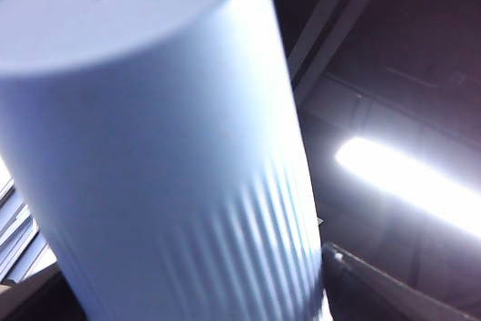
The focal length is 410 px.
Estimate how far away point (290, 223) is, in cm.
10.0
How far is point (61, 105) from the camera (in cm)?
7.1
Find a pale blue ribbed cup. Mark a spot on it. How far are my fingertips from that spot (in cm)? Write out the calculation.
Where the fingertips would meet: at (202, 258), depth ≈ 13.3 cm
Pale blue ribbed cup: at (126, 79), depth ≈ 6.9 cm
Forward = object depth − fingertip depth = 6.9 − 13.3 = -6.4 cm
Right of the fingertips ≈ -1.3 cm
Down from the fingertips ≈ -4.3 cm
Total distance = √(forward² + right² + down²) = √((-6.4)² + (-1.3)² + (-4.3)²) = 7.8 cm
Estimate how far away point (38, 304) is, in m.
0.106
